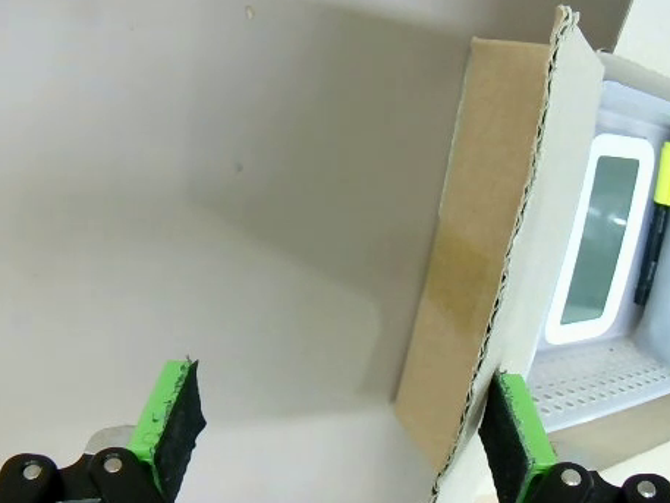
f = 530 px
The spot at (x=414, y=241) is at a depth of 31.7 centimeters.
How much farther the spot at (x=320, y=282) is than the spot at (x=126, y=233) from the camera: 5.0 centimeters.
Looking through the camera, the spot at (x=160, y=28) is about 22.4 centimeters away.
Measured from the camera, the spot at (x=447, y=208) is 30.8 centimeters away.
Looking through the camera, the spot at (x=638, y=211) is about 38.2 centimeters away.
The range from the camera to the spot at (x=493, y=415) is 13.3 centimeters.
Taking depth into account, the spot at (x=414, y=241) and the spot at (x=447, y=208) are 2.8 centimeters apart.
